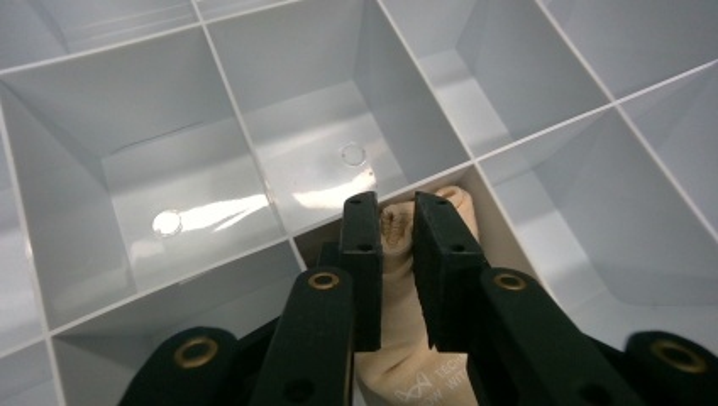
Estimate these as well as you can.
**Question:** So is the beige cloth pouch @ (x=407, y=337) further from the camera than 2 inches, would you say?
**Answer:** yes

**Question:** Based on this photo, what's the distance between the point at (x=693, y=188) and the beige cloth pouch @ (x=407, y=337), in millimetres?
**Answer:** 159 millimetres

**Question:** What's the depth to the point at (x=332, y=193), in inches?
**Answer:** 6.5 inches

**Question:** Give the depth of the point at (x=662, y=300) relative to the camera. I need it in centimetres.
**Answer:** 14.1 centimetres

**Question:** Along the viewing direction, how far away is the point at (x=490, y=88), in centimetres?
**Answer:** 18.6 centimetres

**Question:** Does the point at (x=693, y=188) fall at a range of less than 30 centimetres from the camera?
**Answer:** yes

